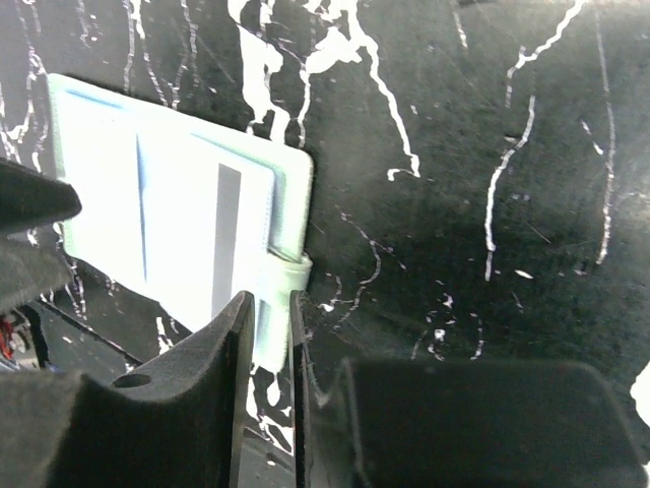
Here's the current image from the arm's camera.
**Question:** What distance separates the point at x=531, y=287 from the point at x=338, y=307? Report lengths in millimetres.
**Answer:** roughly 70 mm

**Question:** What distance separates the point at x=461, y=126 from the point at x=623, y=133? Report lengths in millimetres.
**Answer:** roughly 38 mm

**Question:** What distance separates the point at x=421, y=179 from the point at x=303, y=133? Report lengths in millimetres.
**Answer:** roughly 45 mm

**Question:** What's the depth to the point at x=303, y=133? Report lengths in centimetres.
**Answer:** roughly 15.6 cm

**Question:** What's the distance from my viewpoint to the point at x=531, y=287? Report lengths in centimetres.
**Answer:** roughly 13.5 cm

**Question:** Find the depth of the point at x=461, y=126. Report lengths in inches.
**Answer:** roughly 5.1 in

